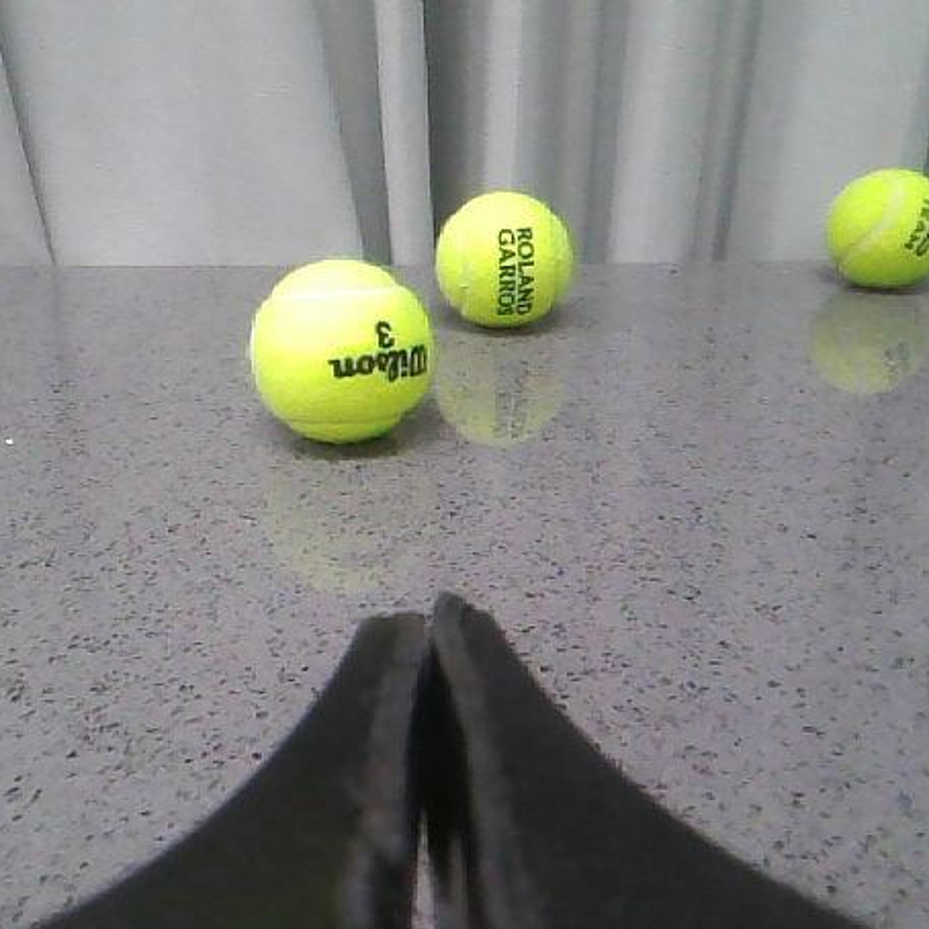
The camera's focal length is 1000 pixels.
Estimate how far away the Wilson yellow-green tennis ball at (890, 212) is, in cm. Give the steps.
True size ~ 6.4 cm
Edge pixels: (890, 168), (890, 287)
Size in pixels = 287 - 168 = 119 px
Depth = focal length * true size / size in pixels = 1000 * 6.4 / 119 = 53.8 cm
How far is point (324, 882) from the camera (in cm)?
6.6
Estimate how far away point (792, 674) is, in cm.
25.2
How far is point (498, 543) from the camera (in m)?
0.312
